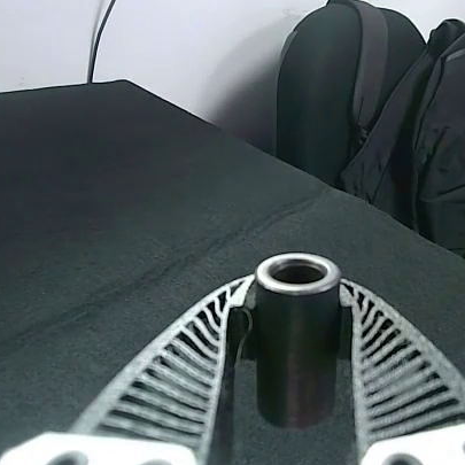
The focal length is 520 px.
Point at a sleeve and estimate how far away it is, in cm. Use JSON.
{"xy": [295, 349], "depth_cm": 11.7}
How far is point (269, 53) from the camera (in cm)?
81.8
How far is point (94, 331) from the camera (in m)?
0.289
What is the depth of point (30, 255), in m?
0.329
